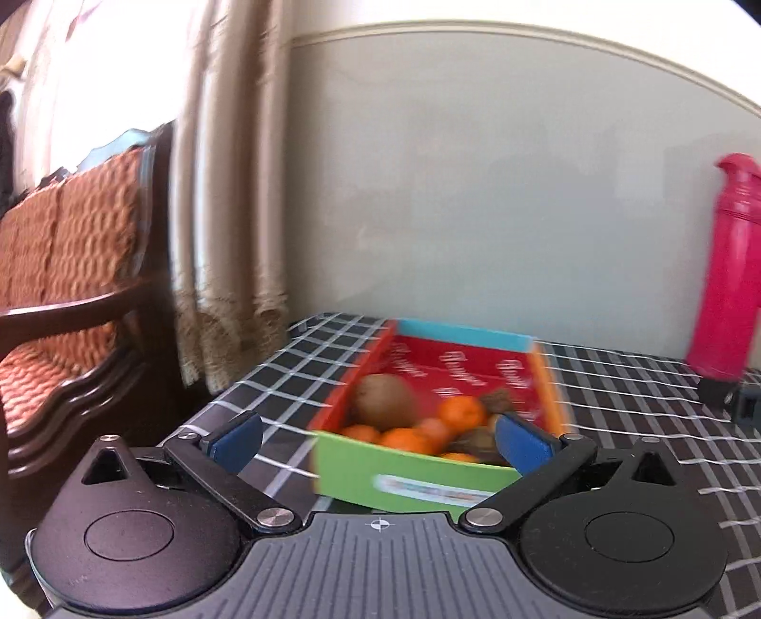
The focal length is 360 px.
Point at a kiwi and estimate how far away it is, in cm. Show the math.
Pixel: (384, 400)
Opposite edges: (352, 405), (414, 398)
Apparent span = √((414 - 352)² + (405 - 398)²) = 62 px
True span ≈ 4.9 cm
Depth = focal length × true span / apparent span = 360 × 4.9 / 62 = 28.5 cm
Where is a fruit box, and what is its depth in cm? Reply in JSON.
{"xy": [440, 360], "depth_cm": 42.2}
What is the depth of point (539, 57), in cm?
42.2
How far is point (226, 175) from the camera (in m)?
0.496
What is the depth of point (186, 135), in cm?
45.5
